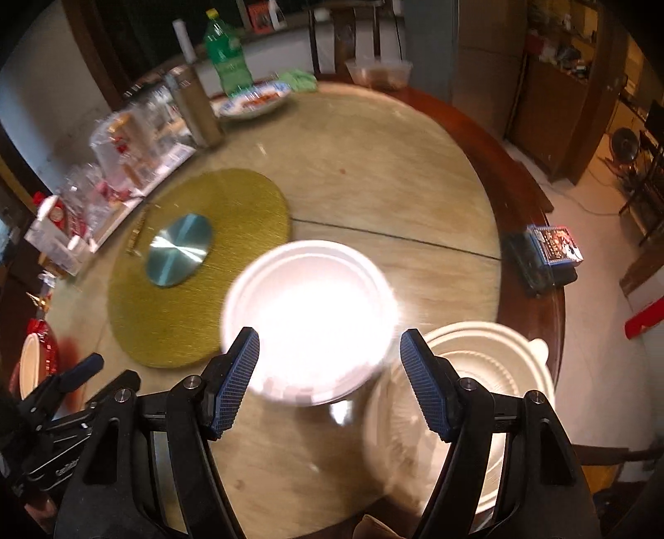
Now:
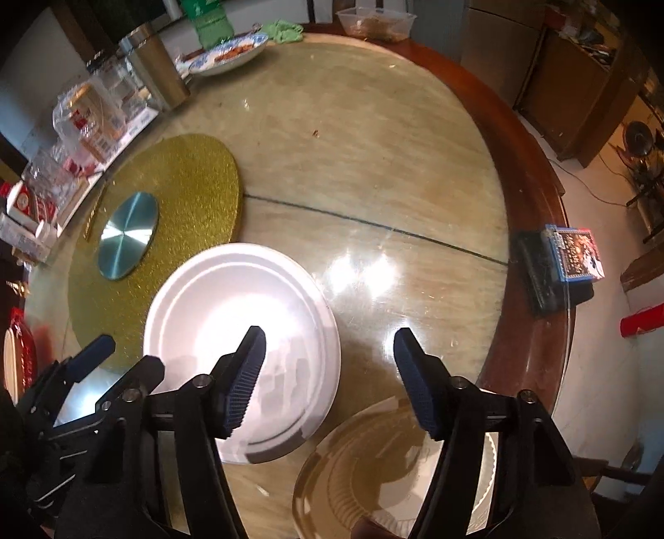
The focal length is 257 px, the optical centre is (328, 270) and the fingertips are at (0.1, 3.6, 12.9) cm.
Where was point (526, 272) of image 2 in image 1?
[515, 261]
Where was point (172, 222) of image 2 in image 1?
[227, 238]
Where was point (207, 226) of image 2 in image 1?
[263, 240]
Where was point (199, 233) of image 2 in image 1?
[256, 246]
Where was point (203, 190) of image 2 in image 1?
[254, 212]
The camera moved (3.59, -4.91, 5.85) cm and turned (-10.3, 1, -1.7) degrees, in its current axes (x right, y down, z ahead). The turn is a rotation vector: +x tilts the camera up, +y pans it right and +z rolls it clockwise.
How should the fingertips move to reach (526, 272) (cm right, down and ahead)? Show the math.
Match in image 1: (515, 261)
Lens distortion: large, but it has little effect on this depth
With the camera's turn undone = (515, 261) rotated by (10.3, -1, 1.7) degrees = (513, 220)
Shift in y = 220 - 272 = -52 px
Pixels from centre = 220 - 270 = -50 px
Depth = (focal length · move down - pixels from centre · move ahead) / shift = (257 · (-4.91) - (-50) · 5.85) / (-52) = (-1261.87 - (-292.5)) / (-52) = -969.37 / (-52) = 18.6 cm
Right of the camera ≈ 18.4 cm
Down from the camera ≈ 0.1 cm
From the fingertips = (right, down, depth) - fingertips = (18.4, 0.1, 18.6) - (0.1, 3.6, 12.9) = (18.3, -3.5, 5.7) cm
Between the fingers? no
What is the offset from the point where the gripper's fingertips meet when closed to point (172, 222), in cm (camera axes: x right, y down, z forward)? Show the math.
Match in image 1: (227, 238)
Lens distortion: too large to triangulate
Estimated depth ≈ 23.8 cm
Right of the camera ≈ -16.9 cm
Down from the camera ≈ -5.2 cm
From the fingertips = (right, down, depth) - fingertips = (-16.9, -5.2, 23.8) - (0.1, 3.6, 12.9) = (-17.0, -8.8, 10.9) cm
Between the fingers? no
